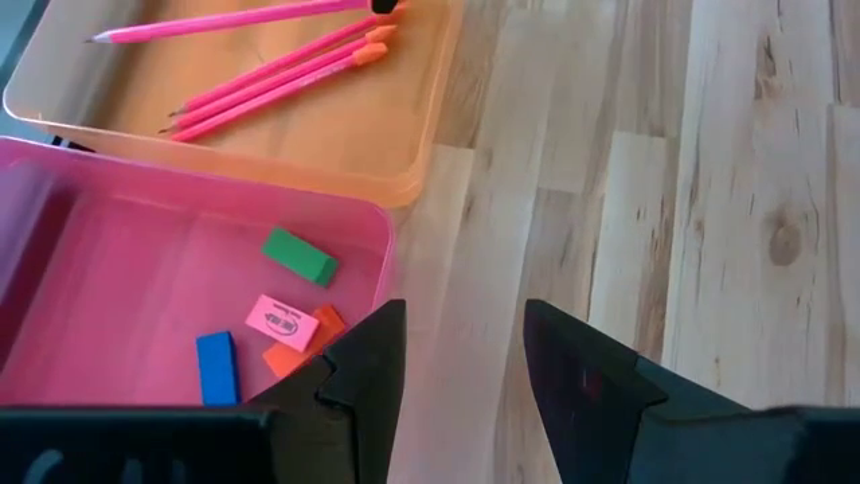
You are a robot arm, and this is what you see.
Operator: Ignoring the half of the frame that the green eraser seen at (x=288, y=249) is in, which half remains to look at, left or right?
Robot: right
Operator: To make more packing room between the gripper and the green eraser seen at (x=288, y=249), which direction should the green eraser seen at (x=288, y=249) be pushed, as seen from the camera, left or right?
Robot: left
